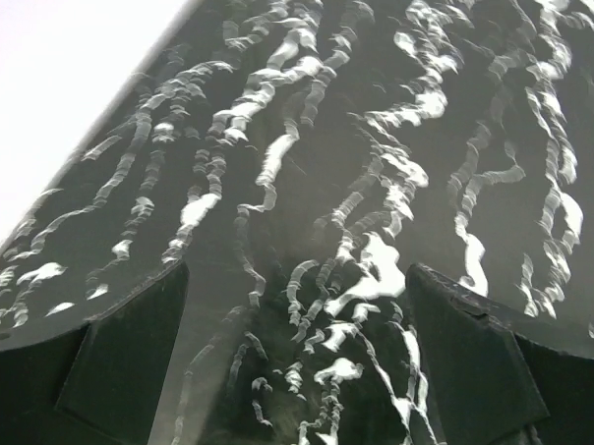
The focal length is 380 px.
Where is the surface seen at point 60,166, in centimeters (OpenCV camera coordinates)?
(-17.5, -4.1, 28.3)

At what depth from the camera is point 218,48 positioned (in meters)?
0.343

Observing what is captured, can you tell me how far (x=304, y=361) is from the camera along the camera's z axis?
20.1 centimetres

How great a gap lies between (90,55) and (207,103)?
0.127 m

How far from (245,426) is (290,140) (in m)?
0.187

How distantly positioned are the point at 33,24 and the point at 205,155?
0.712ft

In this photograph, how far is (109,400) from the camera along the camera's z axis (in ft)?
0.308

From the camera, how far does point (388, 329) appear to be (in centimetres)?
20.6

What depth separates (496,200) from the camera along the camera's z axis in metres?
0.244

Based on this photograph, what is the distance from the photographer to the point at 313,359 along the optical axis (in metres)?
0.201

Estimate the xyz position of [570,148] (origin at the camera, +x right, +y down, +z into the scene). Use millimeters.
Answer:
(190, -51, 261)

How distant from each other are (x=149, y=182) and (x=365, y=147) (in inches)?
6.05

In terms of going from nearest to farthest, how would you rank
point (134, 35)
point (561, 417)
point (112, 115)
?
point (561, 417), point (112, 115), point (134, 35)

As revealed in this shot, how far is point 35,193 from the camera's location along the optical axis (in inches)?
10.70

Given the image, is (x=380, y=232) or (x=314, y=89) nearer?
(x=380, y=232)

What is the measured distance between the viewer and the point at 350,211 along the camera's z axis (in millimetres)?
246

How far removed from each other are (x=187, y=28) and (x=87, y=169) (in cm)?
17.3

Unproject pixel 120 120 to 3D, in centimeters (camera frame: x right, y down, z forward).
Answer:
(-13.9, -8.1, 30.3)

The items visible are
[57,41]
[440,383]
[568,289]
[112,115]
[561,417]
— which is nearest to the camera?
[561,417]

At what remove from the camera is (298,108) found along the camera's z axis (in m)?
0.298

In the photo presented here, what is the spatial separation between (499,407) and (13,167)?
0.332 metres

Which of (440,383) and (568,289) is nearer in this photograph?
(440,383)

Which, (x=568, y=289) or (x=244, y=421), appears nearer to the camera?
(x=244, y=421)
